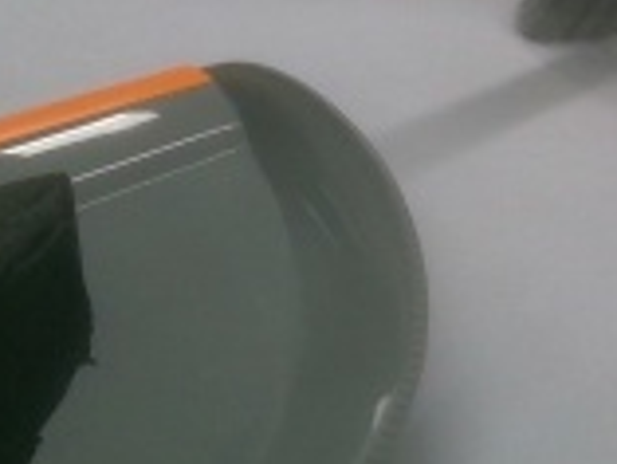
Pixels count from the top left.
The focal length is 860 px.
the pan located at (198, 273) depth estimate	7.8 inches.
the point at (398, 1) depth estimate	11.6 inches.
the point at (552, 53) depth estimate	11.1 inches.
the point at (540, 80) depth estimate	10.6 inches.
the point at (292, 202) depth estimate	8.4 inches.
